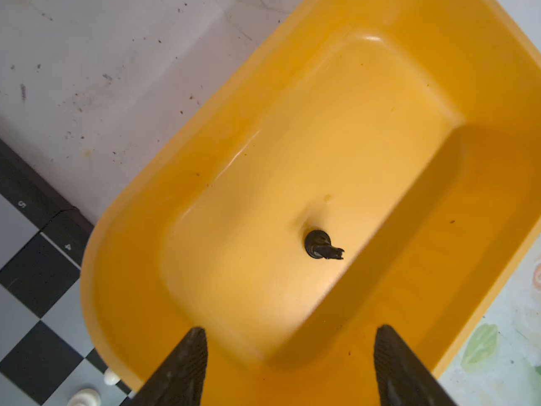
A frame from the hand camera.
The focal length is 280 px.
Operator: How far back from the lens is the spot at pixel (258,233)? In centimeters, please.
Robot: 19.0 cm.
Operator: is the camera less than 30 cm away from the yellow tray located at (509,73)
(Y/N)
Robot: Y.
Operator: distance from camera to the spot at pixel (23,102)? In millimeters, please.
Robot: 184 mm.
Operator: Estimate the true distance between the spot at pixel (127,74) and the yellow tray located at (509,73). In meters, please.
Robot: 0.235 m.
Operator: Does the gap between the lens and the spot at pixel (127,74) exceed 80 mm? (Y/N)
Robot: Y.
